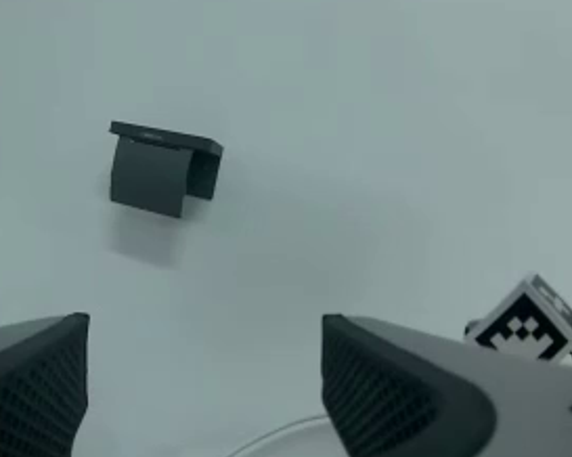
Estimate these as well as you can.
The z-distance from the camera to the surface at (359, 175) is 0.55 metres.
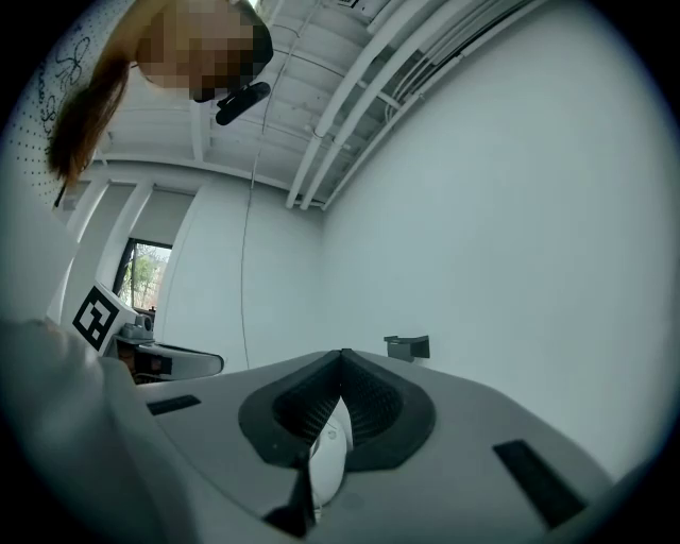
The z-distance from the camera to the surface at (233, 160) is 1.44 metres.
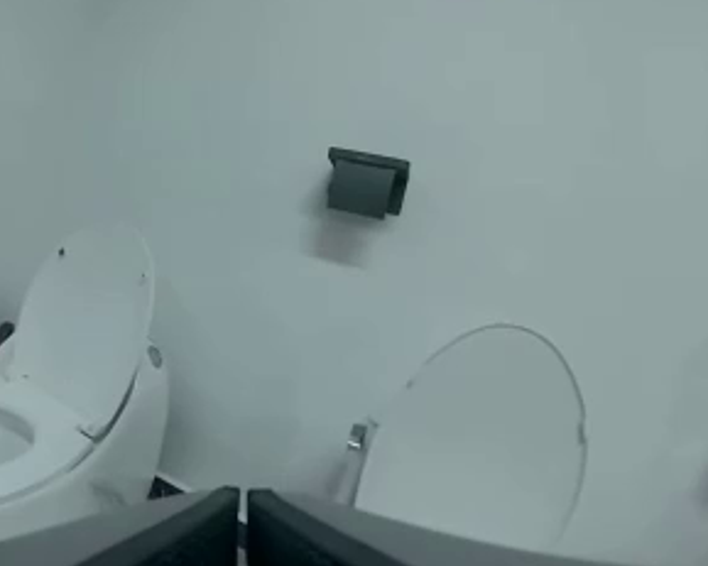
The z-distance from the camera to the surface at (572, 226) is 0.85 metres.
